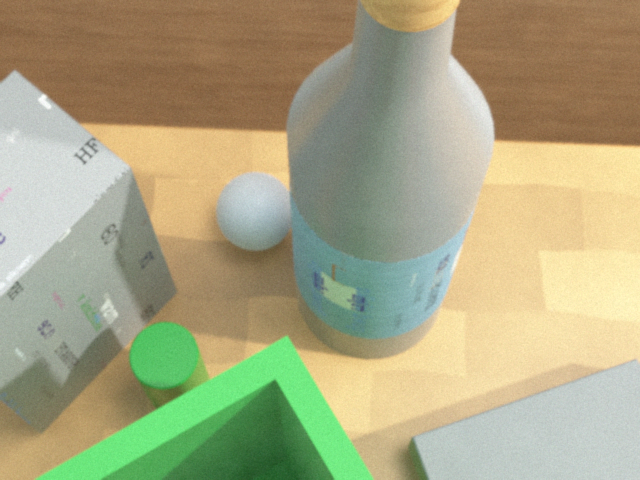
hey which is further back, pixel (298, 374) or the ball seen at (254, 211)
The ball seen at (254, 211)
hey which is further back, pixel (179, 63) or the cylinder seen at (166, 362)
Pixel (179, 63)
hey which is further back, pixel (227, 365) or pixel (165, 94)
Pixel (165, 94)
Tell me how far into the scene pixel (389, 331) sits, measured from the camera.
54.6 cm
What's the z-distance of pixel (439, 287) from the camera?
51.7 cm
Give an estimate of the distance between the ball seen at (254, 211) and pixel (165, 94).
49.4 cm
Depth to pixel (342, 333), please.
55.8 cm
